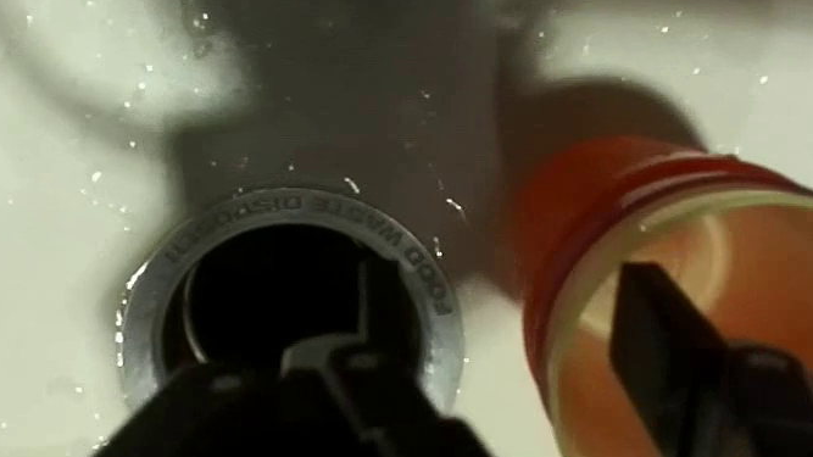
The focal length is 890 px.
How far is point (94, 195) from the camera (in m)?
0.28
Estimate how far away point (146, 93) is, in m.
0.27
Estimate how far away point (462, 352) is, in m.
0.30
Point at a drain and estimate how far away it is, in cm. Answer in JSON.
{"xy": [244, 286], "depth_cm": 29.8}
